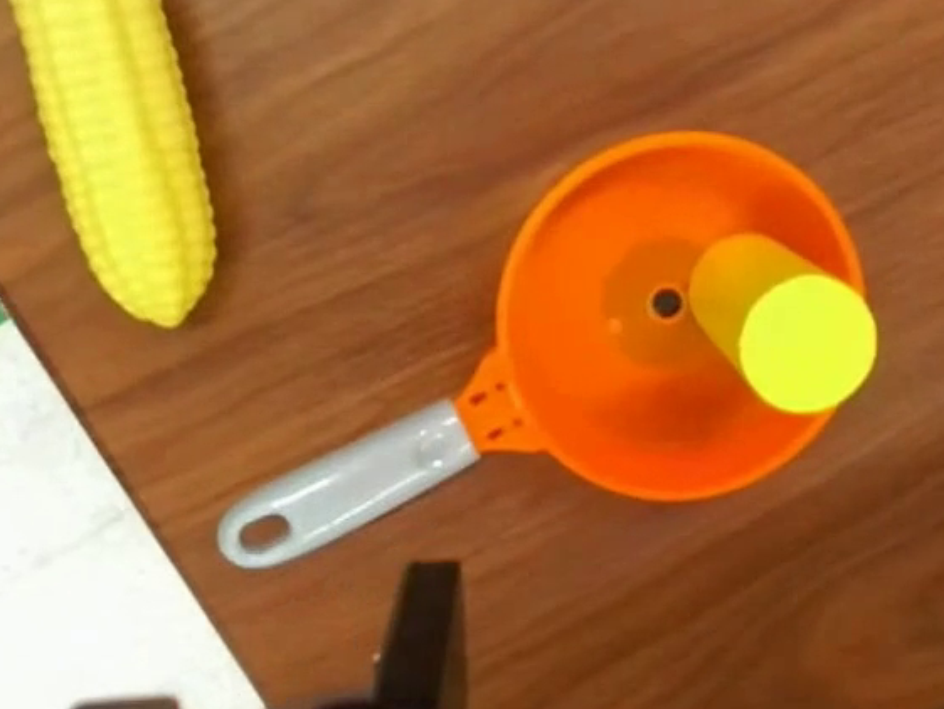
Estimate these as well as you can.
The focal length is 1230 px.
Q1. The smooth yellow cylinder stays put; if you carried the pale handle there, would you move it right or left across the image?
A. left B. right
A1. B

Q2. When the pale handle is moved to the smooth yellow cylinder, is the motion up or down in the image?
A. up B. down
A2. A

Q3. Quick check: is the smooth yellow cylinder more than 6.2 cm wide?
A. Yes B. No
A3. B

